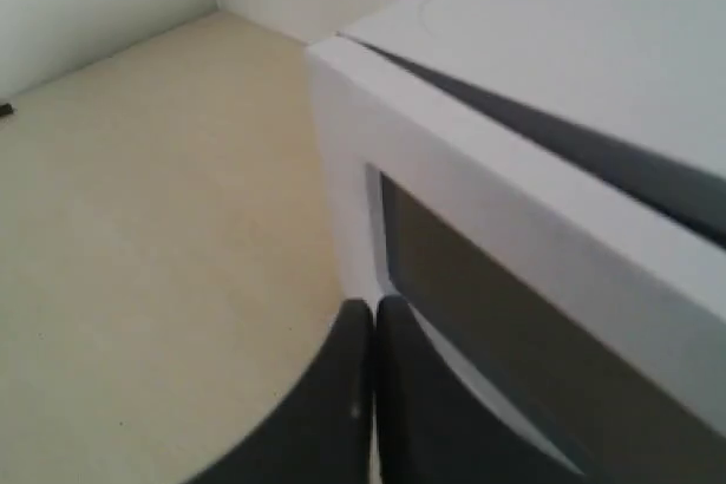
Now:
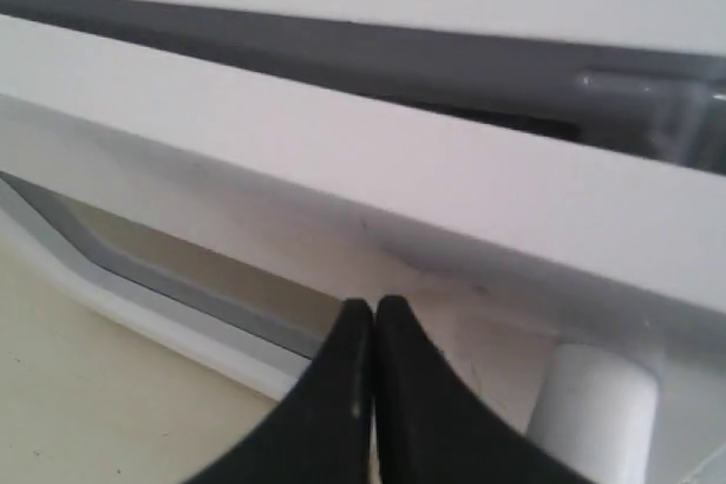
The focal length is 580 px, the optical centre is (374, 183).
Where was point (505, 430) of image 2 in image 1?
on the gripper
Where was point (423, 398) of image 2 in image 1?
on the gripper
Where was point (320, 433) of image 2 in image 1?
on the gripper
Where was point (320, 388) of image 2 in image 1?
on the gripper
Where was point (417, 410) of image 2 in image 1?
on the gripper
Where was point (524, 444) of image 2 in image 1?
on the gripper
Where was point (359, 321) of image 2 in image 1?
on the gripper
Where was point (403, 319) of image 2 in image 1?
on the gripper
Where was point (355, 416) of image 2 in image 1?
on the gripper
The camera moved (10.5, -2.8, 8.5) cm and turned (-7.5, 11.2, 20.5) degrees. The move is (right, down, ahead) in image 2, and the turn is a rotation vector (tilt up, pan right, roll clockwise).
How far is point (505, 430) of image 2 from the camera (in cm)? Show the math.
In image 1: it moves with the camera, so can't triangulate
Depth ≈ 7.1 cm
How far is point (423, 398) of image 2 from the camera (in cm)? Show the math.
In image 1: it moves with the camera, so can't triangulate
Depth ≈ 7.9 cm
